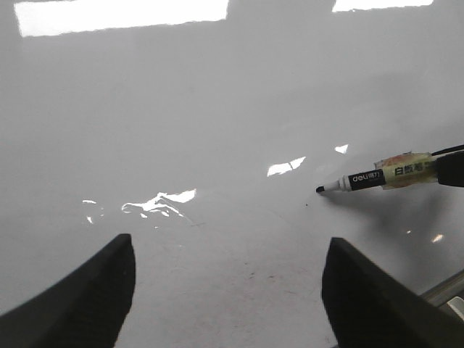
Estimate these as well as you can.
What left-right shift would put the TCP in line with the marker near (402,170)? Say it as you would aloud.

Right thirteen centimetres

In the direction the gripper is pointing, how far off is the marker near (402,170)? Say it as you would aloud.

Sixteen centimetres

